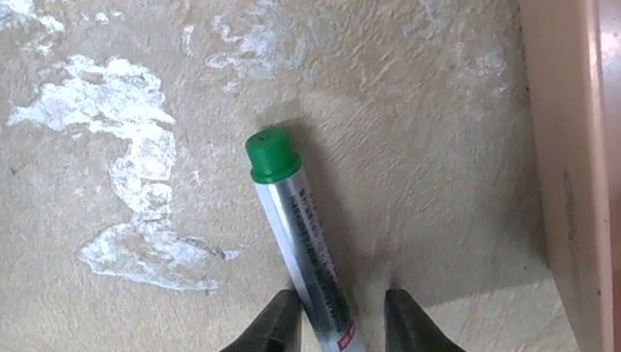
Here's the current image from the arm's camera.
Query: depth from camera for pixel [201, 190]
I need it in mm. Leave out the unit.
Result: 136
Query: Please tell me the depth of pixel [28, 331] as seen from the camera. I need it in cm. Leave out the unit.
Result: 16.2
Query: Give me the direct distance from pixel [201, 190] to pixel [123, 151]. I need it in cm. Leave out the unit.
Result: 1.8
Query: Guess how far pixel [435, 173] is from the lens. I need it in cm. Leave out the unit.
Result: 13.0
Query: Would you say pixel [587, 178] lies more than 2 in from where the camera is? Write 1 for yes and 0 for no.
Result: 1
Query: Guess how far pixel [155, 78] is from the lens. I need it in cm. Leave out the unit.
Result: 12.5
